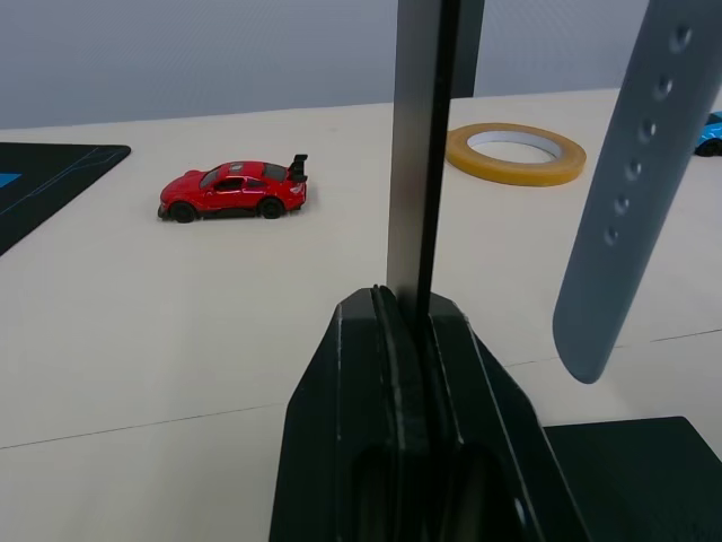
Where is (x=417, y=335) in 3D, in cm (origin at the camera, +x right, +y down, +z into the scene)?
(1.0, 1.0, 7.2)

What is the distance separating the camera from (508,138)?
1.348 ft

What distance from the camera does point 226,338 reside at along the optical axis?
0.689 ft

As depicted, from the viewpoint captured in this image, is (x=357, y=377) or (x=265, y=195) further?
(x=265, y=195)

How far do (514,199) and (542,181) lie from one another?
0.113 ft

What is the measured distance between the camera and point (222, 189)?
30.2cm

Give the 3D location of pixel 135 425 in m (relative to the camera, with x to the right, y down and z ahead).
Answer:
(-0.086, 0.059, 0.171)

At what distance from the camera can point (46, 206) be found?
1.071 feet

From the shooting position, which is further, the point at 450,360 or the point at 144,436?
the point at 144,436

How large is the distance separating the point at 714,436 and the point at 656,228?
0.384ft

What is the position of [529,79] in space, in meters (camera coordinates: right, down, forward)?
(0.267, -0.298, 0.687)

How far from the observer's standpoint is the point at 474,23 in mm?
632

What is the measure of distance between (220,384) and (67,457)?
5.8 cm

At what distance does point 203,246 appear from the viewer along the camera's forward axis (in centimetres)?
27.6

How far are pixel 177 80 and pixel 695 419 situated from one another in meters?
0.65

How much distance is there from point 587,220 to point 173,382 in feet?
0.55

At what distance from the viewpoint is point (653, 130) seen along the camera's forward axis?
0.300ft

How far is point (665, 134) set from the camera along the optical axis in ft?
0.29

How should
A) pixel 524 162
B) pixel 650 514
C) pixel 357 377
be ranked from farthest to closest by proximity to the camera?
pixel 524 162 → pixel 650 514 → pixel 357 377

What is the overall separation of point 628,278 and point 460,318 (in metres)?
0.06

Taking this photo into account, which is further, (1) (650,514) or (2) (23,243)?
(2) (23,243)

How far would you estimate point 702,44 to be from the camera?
0.267 feet

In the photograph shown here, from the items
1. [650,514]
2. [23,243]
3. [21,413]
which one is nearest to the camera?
[650,514]
